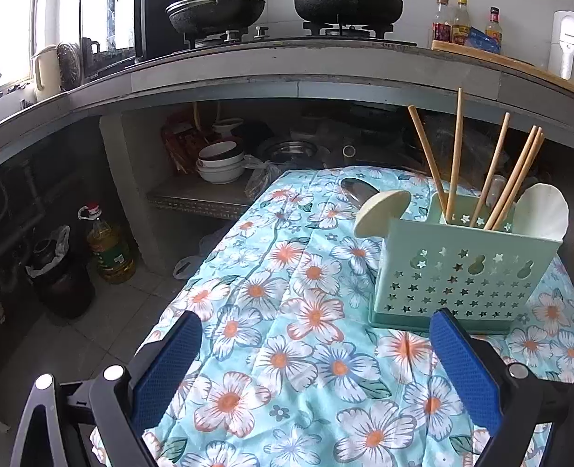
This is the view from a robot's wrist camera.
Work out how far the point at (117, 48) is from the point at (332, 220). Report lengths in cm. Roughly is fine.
120 cm
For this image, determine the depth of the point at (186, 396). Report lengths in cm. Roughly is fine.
23 cm
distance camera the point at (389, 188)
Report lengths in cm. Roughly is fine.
49 cm
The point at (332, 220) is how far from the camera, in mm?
438 mm
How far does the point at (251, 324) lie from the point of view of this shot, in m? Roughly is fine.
0.30 m
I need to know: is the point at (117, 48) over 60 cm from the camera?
yep
